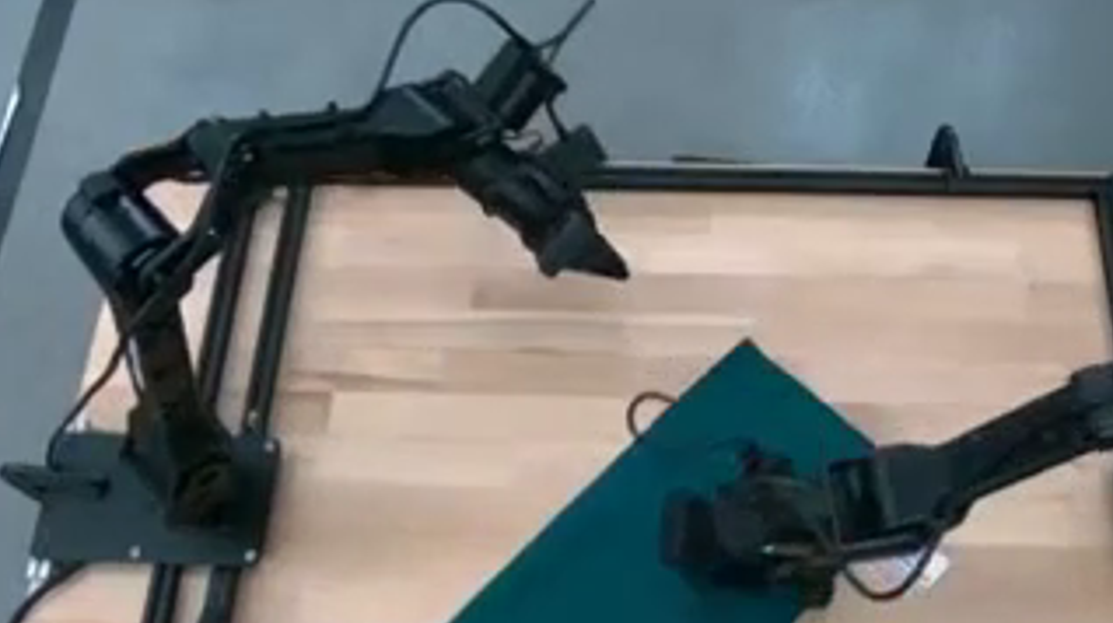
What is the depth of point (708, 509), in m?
0.934
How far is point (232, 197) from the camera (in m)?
0.754
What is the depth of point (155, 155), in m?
0.749
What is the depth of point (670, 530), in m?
0.918
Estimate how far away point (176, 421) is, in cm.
88.7
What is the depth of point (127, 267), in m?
0.718
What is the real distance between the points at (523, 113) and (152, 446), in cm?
41.4
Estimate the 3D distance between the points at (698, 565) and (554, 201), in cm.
33.8
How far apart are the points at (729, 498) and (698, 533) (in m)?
0.074
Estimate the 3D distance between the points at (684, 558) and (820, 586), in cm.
15.3
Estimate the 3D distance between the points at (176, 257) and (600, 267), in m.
0.383
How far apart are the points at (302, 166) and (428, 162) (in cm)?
11.5
